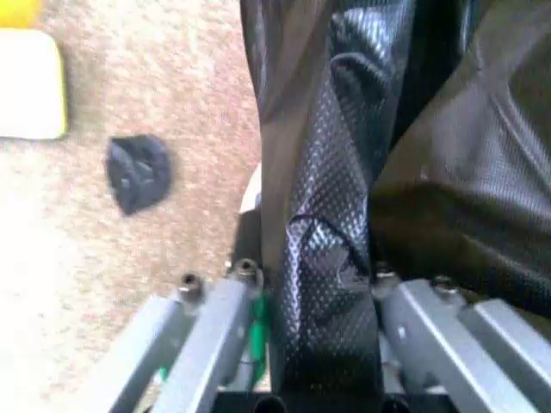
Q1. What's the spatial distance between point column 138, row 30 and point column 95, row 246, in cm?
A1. Measured in 3D, the distance from point column 138, row 30 to point column 95, row 246 is 18.0 cm.

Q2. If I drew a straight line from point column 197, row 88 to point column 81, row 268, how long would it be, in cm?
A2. The distance from point column 197, row 88 to point column 81, row 268 is 18.6 cm.

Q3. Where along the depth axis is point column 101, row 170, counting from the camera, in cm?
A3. Along the camera's viewing axis, point column 101, row 170 is 28.1 cm out.

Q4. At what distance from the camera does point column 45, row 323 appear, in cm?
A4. The image puts point column 45, row 323 at a depth of 25.4 cm.

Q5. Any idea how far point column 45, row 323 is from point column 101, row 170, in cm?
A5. Point column 101, row 170 lies at a distance from point column 45, row 323 of about 11.8 cm.

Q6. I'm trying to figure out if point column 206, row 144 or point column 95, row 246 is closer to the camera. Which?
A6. Weighing point column 206, row 144 against point column 95, row 246 for camera distance, the nearer is point column 95, row 246.

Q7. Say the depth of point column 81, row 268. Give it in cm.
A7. Point column 81, row 268 appears at a camera distance of 26.8 cm.

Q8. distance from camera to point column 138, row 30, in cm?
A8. Seen from the camera, point column 138, row 30 lies at a depth of 30.4 cm.

